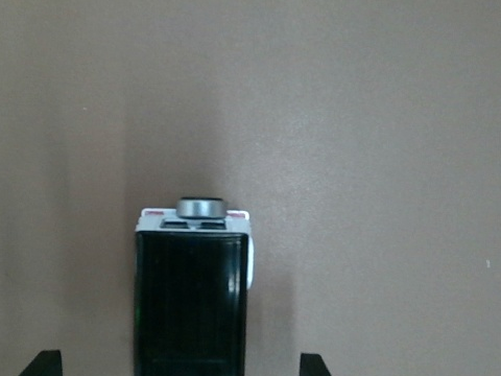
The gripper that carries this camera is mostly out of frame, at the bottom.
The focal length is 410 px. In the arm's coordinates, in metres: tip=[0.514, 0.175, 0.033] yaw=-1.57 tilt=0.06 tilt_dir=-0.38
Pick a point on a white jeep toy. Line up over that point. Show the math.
White jeep toy: pixel (190, 325)
Spot straight below the gripper: (184, 363)
Offset right in the image ≈ 0.003 m
Offset up in the image ≈ 0.018 m
Image right, in the arm's axes = (cos(yaw), sin(yaw)) = (cos(-1.57), sin(-1.57)) = (0.001, -1.000)
Image up, in the arm's axes = (-sin(yaw), cos(yaw)) = (1.000, 0.001)
Move = offset right · image right + offset up · image up = 0.003 · (0.001, -1.000) + 0.018 · (1.000, 0.001) = (0.018, -0.003) m
Target = tip + move = (0.514, 0.175) + (0.018, -0.003) = (0.532, 0.172) m
Distance to move = √(0.018² + (-0.003)²) = 0.018 m
Lined up already (within 0.02 m)? 0.018 < 0.02, so yes
